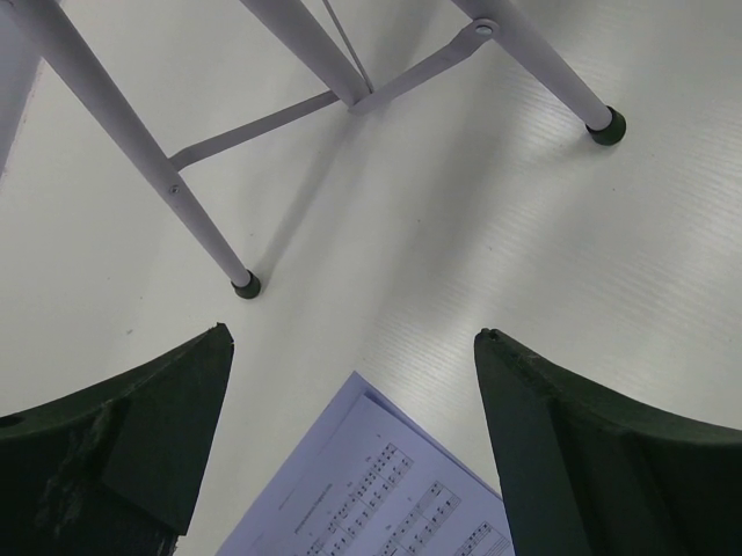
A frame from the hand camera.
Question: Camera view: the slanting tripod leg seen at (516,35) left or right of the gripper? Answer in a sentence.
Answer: The side of the gripper that the slanting tripod leg seen at (516,35) is on is the right.

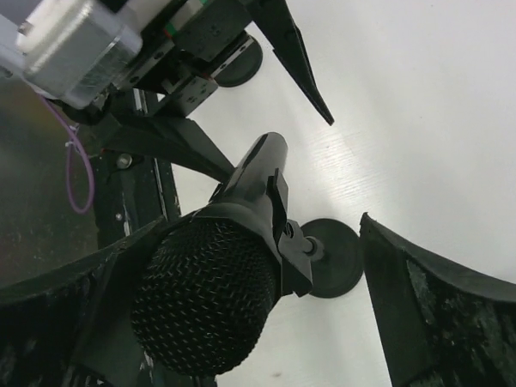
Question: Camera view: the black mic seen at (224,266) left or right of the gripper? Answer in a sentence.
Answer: The side of the gripper that the black mic seen at (224,266) is on is the left.

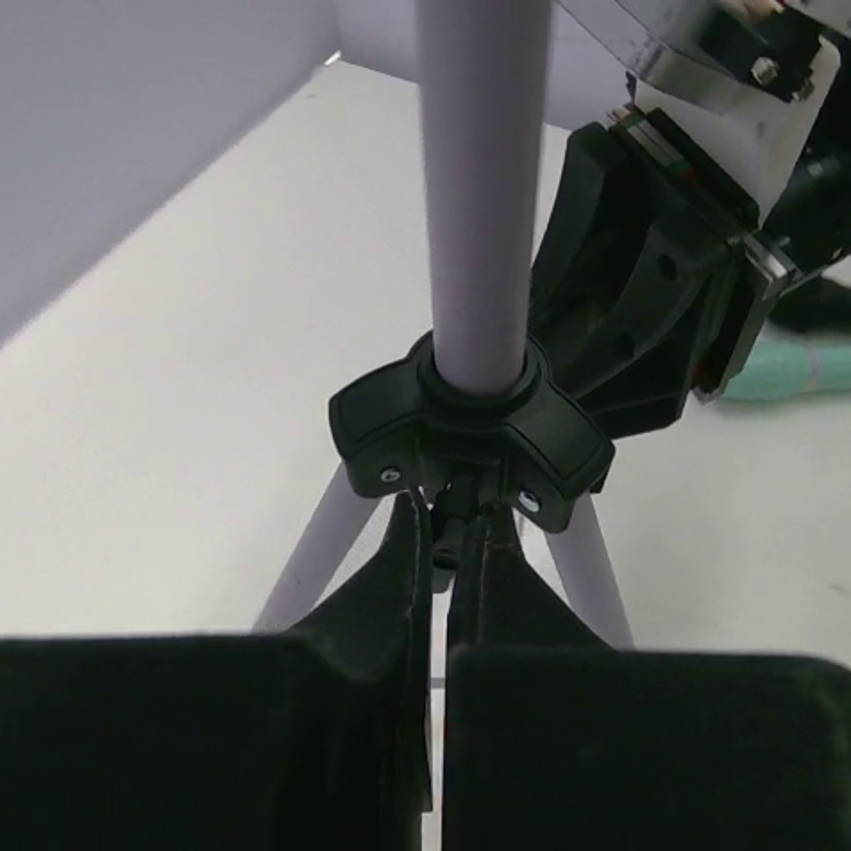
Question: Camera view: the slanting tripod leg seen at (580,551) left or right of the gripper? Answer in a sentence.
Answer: The side of the gripper that the slanting tripod leg seen at (580,551) is on is the right.

